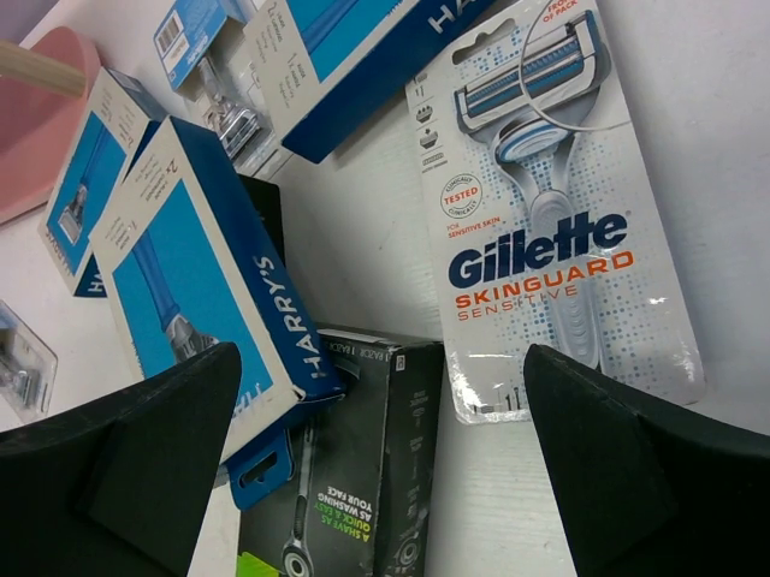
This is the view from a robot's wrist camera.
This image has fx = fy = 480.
**Robot self-check: advance 0.04 m in gripper direction; still short of the blue razor box seen at (196, 279)? True or false?**
True.

**left or right of the jaws: the blue razor box seen at (196, 279)**
Left.

